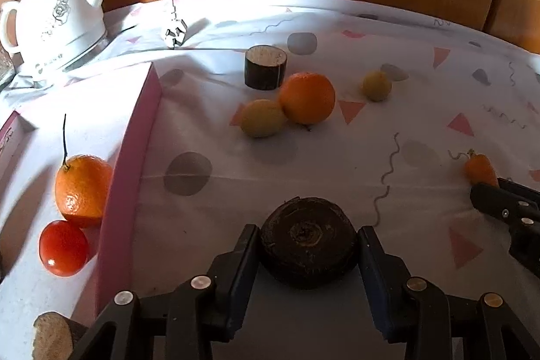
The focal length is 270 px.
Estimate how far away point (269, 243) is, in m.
0.105
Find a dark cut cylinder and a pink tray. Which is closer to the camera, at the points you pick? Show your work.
Dark cut cylinder: at (266, 67), depth ≈ 19.7 cm
Pink tray: at (125, 180), depth ≈ 11.5 cm
Depths: 11.5 < 19.7
Closer: pink tray
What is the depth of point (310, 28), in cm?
30.7
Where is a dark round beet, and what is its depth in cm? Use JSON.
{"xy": [308, 241], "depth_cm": 10.7}
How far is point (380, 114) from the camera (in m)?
0.208
